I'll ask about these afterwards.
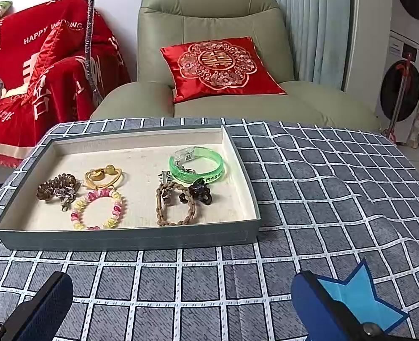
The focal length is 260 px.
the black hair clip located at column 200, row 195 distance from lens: 0.30 metres
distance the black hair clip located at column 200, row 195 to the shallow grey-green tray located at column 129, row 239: 0.10 metres
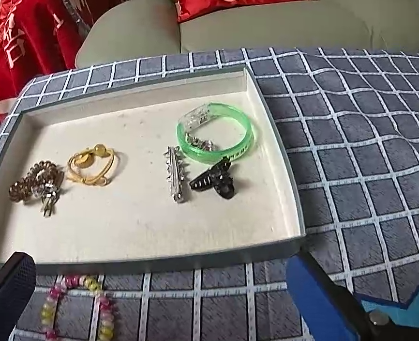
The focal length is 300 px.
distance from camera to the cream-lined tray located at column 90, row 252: 0.23 metres
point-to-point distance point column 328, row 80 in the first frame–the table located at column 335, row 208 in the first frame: 1.03 metres
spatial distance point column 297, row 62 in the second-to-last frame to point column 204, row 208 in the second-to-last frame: 1.26 metres
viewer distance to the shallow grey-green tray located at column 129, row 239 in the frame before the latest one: 0.23 metres
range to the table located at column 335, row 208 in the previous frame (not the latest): 0.31 metres
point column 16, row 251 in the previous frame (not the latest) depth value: 0.22 metres
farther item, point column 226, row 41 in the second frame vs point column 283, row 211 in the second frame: point column 226, row 41 in the second frame
